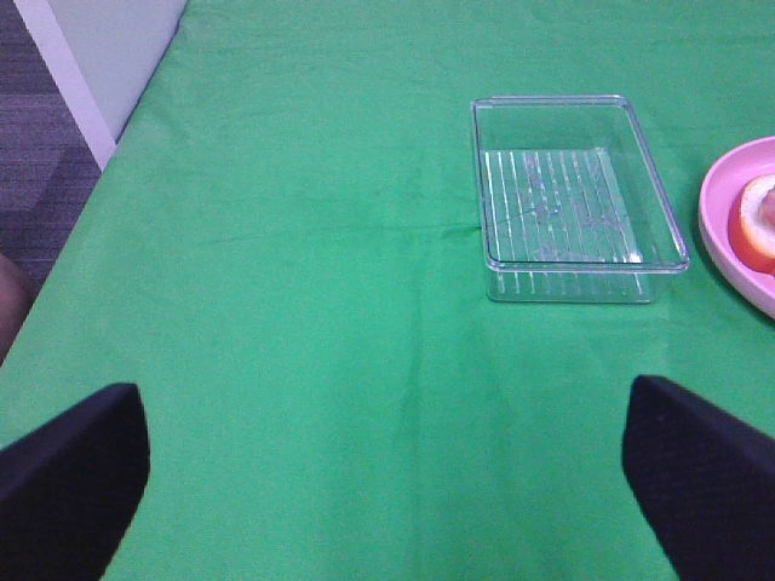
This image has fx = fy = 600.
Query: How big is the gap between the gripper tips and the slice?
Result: 0.442 metres
